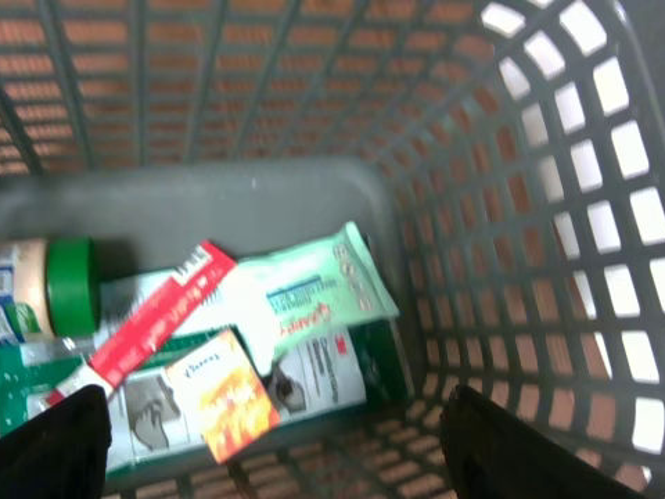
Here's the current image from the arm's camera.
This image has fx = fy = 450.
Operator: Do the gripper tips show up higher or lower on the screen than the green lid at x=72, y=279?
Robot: In the image, the gripper tips appear lower than the green lid at x=72, y=279.
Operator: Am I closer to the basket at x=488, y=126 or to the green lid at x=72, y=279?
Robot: That would be the green lid.
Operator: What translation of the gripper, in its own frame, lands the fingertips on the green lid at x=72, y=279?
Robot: It's 12.1 cm to the left, 6.2 cm down and 16.3 cm forward in the gripper's frame.
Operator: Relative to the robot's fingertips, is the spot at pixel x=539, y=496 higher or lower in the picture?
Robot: In the picture, the spot at pixel x=539, y=496 appears lower than the robot's fingertips.
